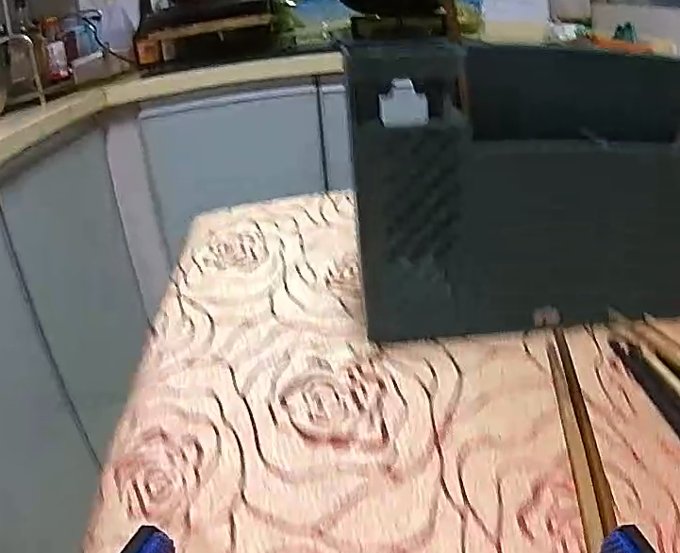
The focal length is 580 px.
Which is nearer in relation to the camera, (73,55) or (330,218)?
(330,218)

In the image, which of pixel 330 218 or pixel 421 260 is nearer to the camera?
pixel 421 260

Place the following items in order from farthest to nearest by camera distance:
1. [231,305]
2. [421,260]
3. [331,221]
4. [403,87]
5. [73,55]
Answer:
[73,55] > [331,221] > [231,305] > [421,260] > [403,87]

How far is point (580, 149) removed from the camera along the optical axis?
28.2cm

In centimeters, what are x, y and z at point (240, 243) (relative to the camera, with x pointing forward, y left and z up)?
(50.3, 8.6, 3.0)

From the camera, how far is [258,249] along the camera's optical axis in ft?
1.592

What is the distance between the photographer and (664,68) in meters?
0.302

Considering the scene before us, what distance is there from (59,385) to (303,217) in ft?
1.850

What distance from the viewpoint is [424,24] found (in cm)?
133.5

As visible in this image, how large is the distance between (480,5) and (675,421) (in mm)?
1576

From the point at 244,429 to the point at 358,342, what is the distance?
0.093m

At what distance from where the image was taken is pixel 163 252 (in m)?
1.261

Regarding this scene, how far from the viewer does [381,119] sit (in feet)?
0.922

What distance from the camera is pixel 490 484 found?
0.229m

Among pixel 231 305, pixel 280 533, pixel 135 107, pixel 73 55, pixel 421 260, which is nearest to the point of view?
pixel 280 533

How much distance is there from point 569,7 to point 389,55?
1485 mm

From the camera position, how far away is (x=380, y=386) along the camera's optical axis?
0.299m

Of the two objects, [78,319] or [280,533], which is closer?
[280,533]

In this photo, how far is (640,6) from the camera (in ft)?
3.858

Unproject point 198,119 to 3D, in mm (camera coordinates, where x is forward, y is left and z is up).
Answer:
(1134, 287, 325)

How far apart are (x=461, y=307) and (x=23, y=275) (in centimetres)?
71.3

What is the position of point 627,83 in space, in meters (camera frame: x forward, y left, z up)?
(0.308, -0.168, 0.123)

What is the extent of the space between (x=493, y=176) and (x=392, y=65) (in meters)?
0.077
